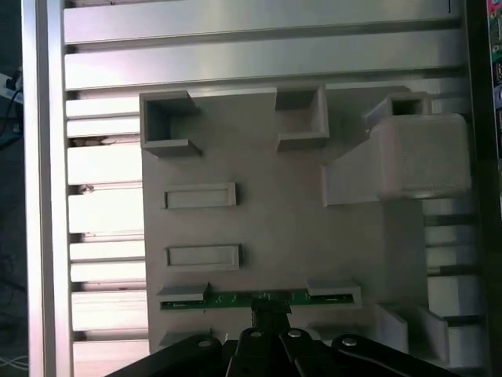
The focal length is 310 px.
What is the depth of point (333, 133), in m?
0.243
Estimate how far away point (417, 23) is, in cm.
25.0
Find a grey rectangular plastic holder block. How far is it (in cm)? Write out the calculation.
Position in the image: (190, 258)
Endpoints: (167, 258), (238, 258)
Apparent span = 238 − 167 = 71 px
True span ≈ 5.4 cm
Distance = focal length × true span / apparent span = 310 × 5.4 / 71 = 23.6 cm
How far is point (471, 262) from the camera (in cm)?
24.1
